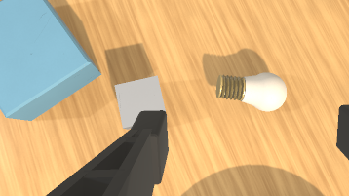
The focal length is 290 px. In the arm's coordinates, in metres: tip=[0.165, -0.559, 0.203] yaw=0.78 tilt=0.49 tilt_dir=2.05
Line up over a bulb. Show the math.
Bulb: at (253, 90)
Where the gripper would land: (207, 133)
Error right in the image ≈ 0.029 m
Error up in the image ≈ 0.026 m
Image right, in the arm's axes = (cos(yaw), sin(yaw)) = (cos(0.78), sin(0.78)) = (0.711, 0.703)
Image up, in the arm's axes = (-sin(yaw), cos(yaw)) = (-0.703, 0.711)
Move = error right * image right + error up * image up = 0.029 * (0.711, 0.703) + 0.026 * (-0.703, 0.711) = (0.002, 0.039) m
Goal = tip + move = (0.165, -0.559) + (0.002, 0.039) = (0.167, -0.520) m
Length of the move = sqrt(0.002^2 + 0.039^2) = 0.039 m
Already lined up (within 0.02 m)? 0.039 >= 0.02, so no
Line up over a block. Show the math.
Block: at (24, 54)
Where the gripper would land: (207, 133)
Error right in the image ≈ -0.108 m
Error up in the image ≈ 0.045 m
Image right, in the arm's axes = (cos(yaw), sin(yaw)) = (cos(0.78), sin(0.78)) = (0.711, 0.703)
Image up, in the arm's axes = (-sin(yaw), cos(yaw)) = (-0.703, 0.711)
Move = error right * image right + error up * image up = -0.108 * (0.711, 0.703) + 0.045 * (-0.703, 0.711) = (-0.108, -0.044) m
Goal = tip + move = (0.165, -0.559) + (-0.108, -0.044) = (0.057, -0.603) m
Length of the move = sqrt((-0.108)^2 + (-0.044)^2) = 0.117 m
Already lined up (within 0.02 m)? 0.117 >= 0.02, so no
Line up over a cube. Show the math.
Cube: at (138, 98)
Where the gripper would land: (207, 133)
Error right in the image ≈ -0.045 m
Error up in the image ≈ 0.021 m
Image right, in the arm's axes = (cos(yaw), sin(yaw)) = (cos(0.78), sin(0.78)) = (0.711, 0.703)
Image up, in the arm's axes = (-sin(yaw), cos(yaw)) = (-0.703, 0.711)
Move = error right * image right + error up * image up = -0.045 * (0.711, 0.703) + 0.021 * (-0.703, 0.711) = (-0.047, -0.017) m
Goal = tip + move = (0.165, -0.559) + (-0.047, -0.017) = (0.118, -0.576) m
Length of the move = sqrt((-0.047)^2 + (-0.017)^2) = 0.050 m
Already lined up (within 0.02 m)? 0.050 >= 0.02, so no
